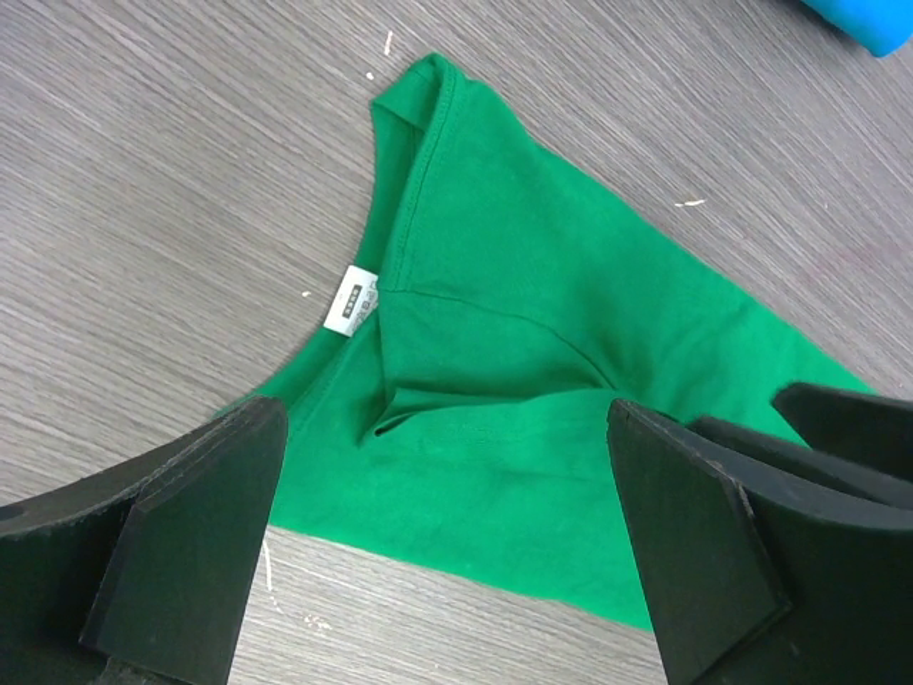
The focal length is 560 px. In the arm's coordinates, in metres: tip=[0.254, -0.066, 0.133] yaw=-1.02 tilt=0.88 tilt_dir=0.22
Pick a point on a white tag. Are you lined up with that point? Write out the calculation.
White tag: pixel (351, 300)
Spot straight below the gripper: (360, 373)
Gap right in the picture ≈ -0.002 m
Gap up in the picture ≈ 0.032 m
Picture right, in the arm's axes = (cos(yaw), sin(yaw)) = (cos(-1.02), sin(-1.02)) = (0.523, -0.852)
Picture up, in the arm's axes = (-sin(yaw), cos(yaw)) = (0.852, 0.523)
Move = gap right * picture right + gap up * picture up = -0.002 * (0.523, -0.852) + 0.032 * (0.852, 0.523) = (0.026, 0.018) m
New position = tip + move = (0.254, -0.066) + (0.026, 0.018) = (0.280, -0.048) m
Length of the move = sqrt(0.026^2 + 0.018^2) = 0.032 m
Lined up (within 0.02 m)? 0.032 >= 0.02, so no
